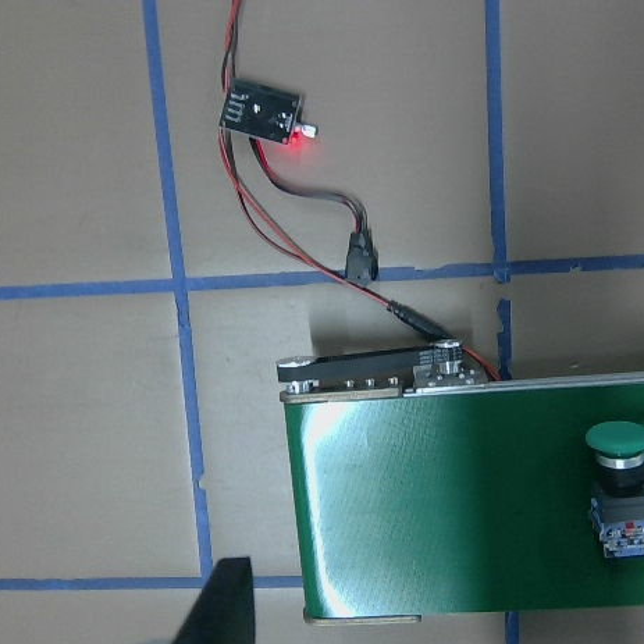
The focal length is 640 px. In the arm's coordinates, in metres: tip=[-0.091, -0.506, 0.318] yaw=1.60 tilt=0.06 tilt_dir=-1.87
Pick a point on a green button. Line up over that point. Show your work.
Green button: at (615, 438)
Going straight down, the gripper lands at: (438, 388)
Error right in the image: about 0.108 m
Error up in the image: about -0.031 m
Image right, in the arm's axes = (cos(yaw), sin(yaw)) = (cos(1.60), sin(1.60)) = (-0.029, 1.000)
Image up, in the arm's axes = (-sin(yaw), cos(yaw)) = (-1.000, -0.029)
Move = error right * image right + error up * image up = 0.108 * (-0.029, 1.000) + (-0.031) * (-1.000, -0.029) = (0.028, 0.109) m
New position = tip + move = (-0.091, -0.506) + (0.028, 0.109) = (-0.063, -0.397) m
Length of the move = sqrt(0.028^2 + 0.109^2) = 0.113 m
Already lined up (within 0.02 m)? 0.113 >= 0.02, so no
